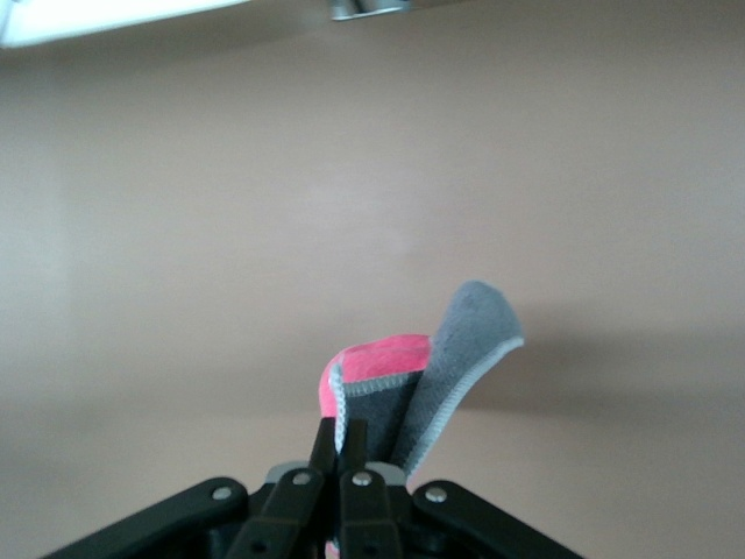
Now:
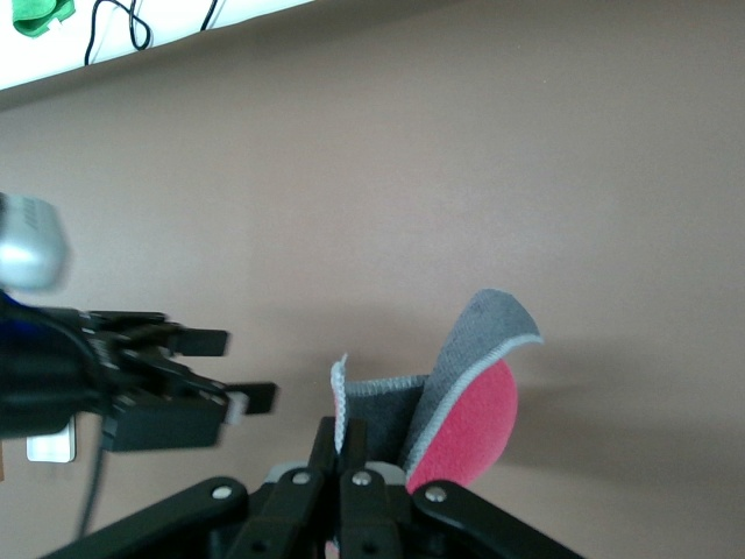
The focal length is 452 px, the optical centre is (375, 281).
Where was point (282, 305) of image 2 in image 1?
[109, 354]
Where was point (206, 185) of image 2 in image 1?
[20, 227]
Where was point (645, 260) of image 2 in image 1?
[430, 310]
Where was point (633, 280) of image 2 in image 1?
[421, 328]
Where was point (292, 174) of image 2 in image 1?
[109, 218]
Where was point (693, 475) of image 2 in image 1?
hidden
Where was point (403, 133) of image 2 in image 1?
[215, 181]
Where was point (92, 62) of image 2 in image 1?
out of view
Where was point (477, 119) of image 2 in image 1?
[283, 170]
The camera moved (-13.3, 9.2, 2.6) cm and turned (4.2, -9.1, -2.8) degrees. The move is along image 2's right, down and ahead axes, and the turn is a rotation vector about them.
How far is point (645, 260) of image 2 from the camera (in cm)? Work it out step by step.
In image 1: (430, 310)
Lens distortion: small
Corrected for the turn = (430, 310) rotated by (-4.2, 9.1, 2.8) degrees = (503, 350)
Parallax in x = 503 − 645 = -142 px
Pixels from centre = 503 − 375 = 128 px
Depth = (focal length × move right − pixels from centre × move ahead) ÷ parallax = (452 × (-13.3) − 128 × 2.6) ÷ (-142) = (-6011.6 − 332.8) ÷ (-142) = -6344.4 ÷ (-142) = 44.7 cm
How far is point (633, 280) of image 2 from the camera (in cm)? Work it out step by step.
In image 1: (421, 328)
Lens distortion: small
Corrected for the turn = (421, 328) rotated by (-4.2, 9.1, 2.8) degrees = (493, 368)
Parallax in x = 493 − 633 = -140 px
Pixels from centre = 493 − 375 = 118 px
Depth = (focal length × move right − pixels from centre × move ahead) ÷ parallax = (452 × (-13.3) − 118 × 2.6) ÷ (-140) = (-6011.6 − 306.8) ÷ (-140) = -6318.4 ÷ (-140) = 45.1 cm
